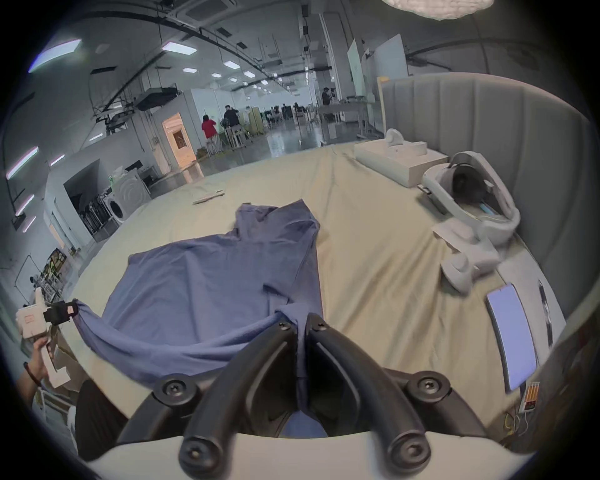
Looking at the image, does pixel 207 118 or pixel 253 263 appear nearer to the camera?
pixel 253 263

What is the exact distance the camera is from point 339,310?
9.12 inches

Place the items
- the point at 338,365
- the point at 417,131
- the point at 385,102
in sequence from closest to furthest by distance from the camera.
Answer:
the point at 338,365, the point at 417,131, the point at 385,102

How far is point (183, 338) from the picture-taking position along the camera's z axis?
8.82 inches

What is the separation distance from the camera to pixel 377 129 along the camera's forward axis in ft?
10.822

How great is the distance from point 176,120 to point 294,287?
838.1 cm

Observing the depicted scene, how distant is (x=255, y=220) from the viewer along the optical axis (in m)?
0.406

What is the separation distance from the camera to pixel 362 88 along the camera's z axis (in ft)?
8.427

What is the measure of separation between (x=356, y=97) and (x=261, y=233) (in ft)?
11.946

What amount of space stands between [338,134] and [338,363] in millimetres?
4298

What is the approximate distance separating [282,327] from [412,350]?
18.4 cm

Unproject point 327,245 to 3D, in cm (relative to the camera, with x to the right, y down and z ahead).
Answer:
(5.3, 0.9, 33.2)

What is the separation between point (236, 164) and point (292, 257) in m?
3.621

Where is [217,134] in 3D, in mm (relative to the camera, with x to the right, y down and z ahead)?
(-2974, -3786, 5220)

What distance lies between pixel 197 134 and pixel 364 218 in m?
7.791

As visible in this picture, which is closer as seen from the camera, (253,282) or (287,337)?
(287,337)

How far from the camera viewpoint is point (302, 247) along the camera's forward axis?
0.326 metres

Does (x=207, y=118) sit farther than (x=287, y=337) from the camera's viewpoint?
Yes

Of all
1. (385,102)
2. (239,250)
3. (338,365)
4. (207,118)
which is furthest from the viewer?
(207,118)

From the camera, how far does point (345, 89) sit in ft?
12.948

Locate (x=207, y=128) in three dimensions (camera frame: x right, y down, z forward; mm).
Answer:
(-3294, -3991, 4989)

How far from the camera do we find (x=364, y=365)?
0.056m

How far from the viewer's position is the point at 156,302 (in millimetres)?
291
